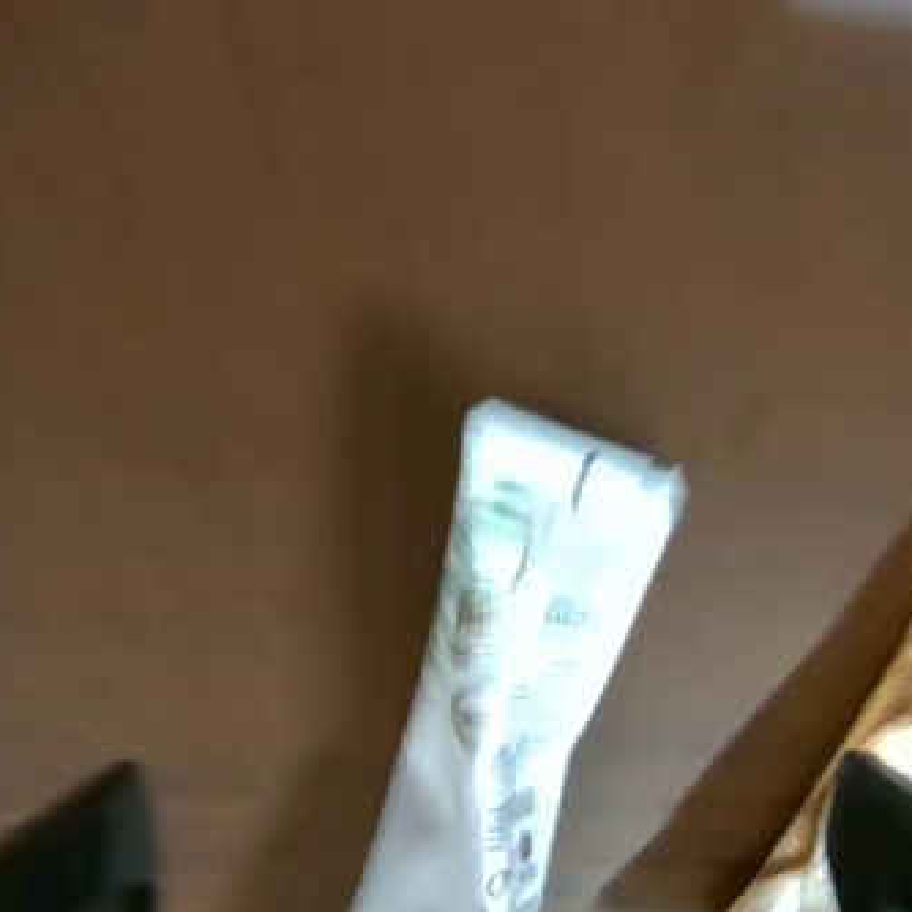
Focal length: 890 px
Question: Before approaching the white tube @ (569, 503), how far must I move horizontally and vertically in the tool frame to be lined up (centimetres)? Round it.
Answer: You'd move 2 cm to the right and 4 cm down.

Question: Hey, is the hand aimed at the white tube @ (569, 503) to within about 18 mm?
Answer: nope

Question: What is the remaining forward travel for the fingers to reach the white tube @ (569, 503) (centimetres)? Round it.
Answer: Looks like 14 cm.

